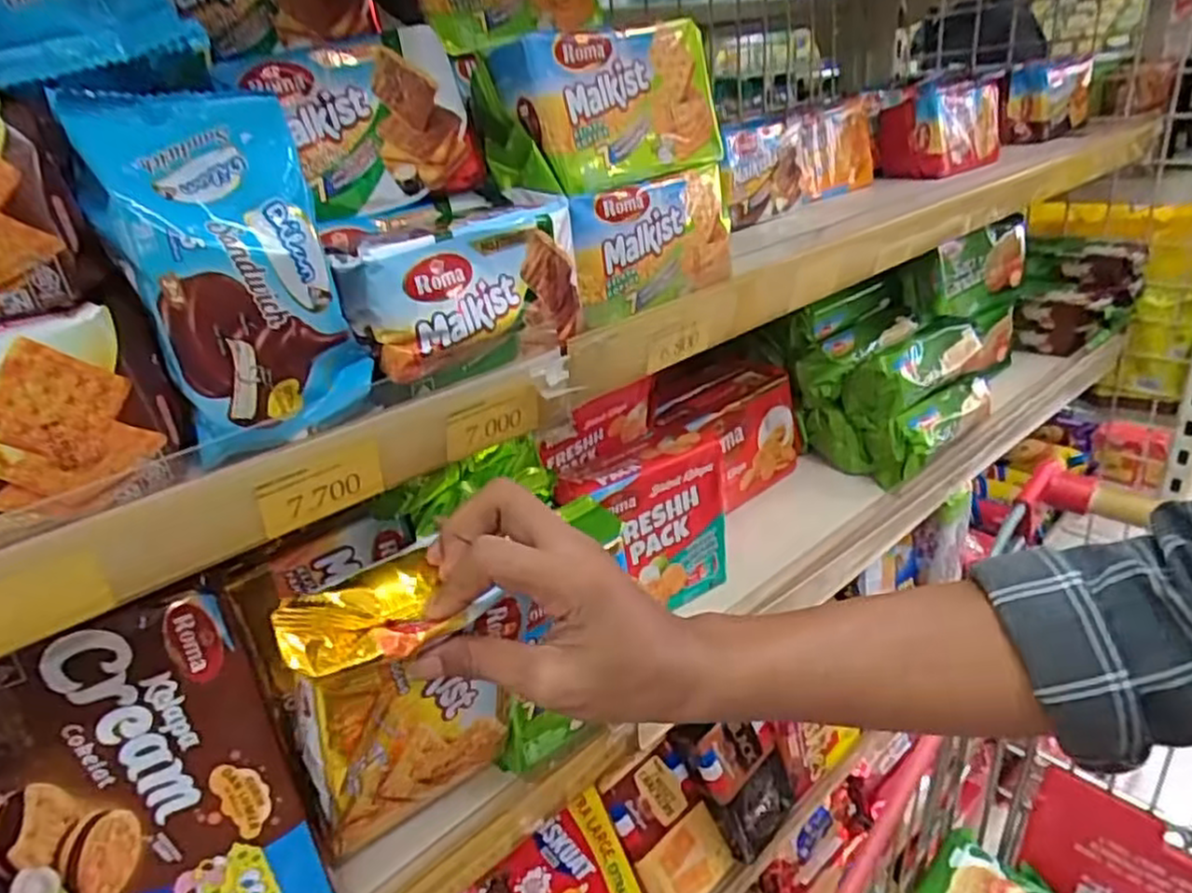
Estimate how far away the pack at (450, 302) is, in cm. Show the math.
Edge pixels: (341, 307), (574, 260)
Physical size ≈ 10.8 cm
Size in the image = √((574 − 341)² + (307 − 260)²) = 238 px
Focal length ≈ 750 px
Distance from the camera = focal length × physical size / size in the image = 750 × 10.8 / 238 = 34.0 cm
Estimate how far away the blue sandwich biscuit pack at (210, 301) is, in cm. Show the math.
Edge pixels: (147, 94), (274, 447)
Physical size ≈ 14.1 cm
Size in the image = √((274 − 147)² + (447 − 94)²) = 375 px
Distance from the camera = focal length × physical size / size in the image = 750 × 14.1 / 375 = 28.2 cm
